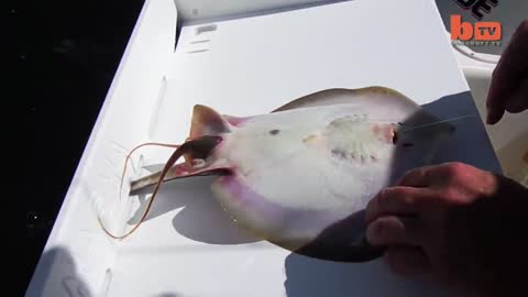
1. How far does the camera sit from the stingray?
about 87.1 cm
2. is the surface at (x=450, y=94) closer than 60 cm to the camera
no
3. What's the distance to the surface at (x=209, y=178) from the camera position?
about 90.0 cm
4. I'm wondering how far the stingray at (x=308, y=165) is from the surface at (x=450, y=94).
about 22.0 cm
5. How much distance lies between the surface at (x=279, y=119) and the surface at (x=209, y=178), point to point?
about 12.6 cm
6. How far is the surface at (x=279, y=119) from me, looking through this camera?
about 93.9 cm
